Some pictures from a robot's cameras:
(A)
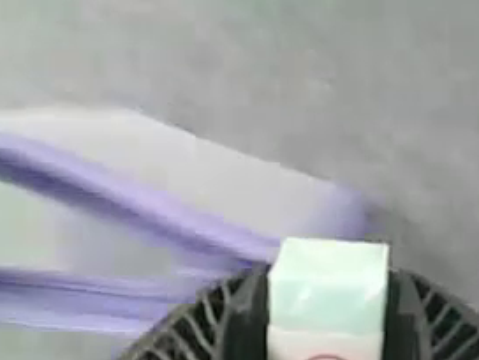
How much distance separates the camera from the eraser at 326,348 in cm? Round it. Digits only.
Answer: 12
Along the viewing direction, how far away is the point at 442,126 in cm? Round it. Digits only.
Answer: 40
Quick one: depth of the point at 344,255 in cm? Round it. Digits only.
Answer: 13
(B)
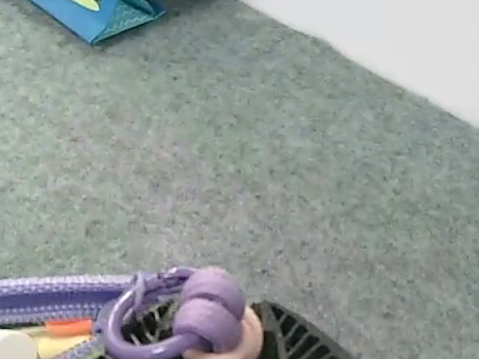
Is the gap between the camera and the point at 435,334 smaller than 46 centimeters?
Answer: yep
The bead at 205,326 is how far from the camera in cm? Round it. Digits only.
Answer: 11
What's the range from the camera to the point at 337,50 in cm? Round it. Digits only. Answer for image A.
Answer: 44
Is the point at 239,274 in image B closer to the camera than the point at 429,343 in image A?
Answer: nope
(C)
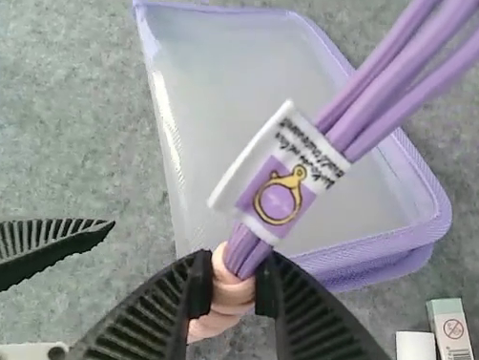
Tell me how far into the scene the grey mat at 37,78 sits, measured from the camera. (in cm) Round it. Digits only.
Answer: 35
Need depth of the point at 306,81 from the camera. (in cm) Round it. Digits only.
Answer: 30
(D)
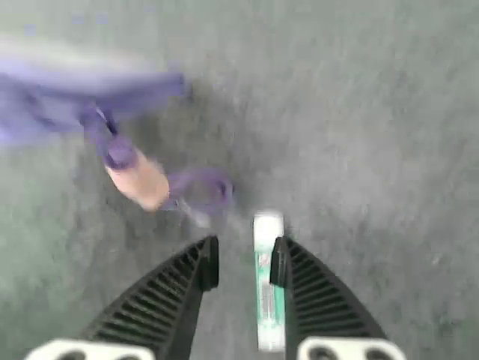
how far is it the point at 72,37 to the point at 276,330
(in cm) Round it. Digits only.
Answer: 29
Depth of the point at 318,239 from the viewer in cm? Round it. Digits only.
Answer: 23
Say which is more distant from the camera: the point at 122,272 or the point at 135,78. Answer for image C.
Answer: point at 135,78
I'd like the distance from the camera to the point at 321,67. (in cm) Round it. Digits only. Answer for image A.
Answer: 44
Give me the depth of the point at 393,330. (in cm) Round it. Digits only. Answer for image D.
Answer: 21
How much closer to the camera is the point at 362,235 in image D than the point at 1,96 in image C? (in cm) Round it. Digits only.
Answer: 12
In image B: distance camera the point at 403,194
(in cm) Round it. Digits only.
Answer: 40
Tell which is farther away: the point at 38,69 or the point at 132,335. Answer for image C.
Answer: point at 38,69
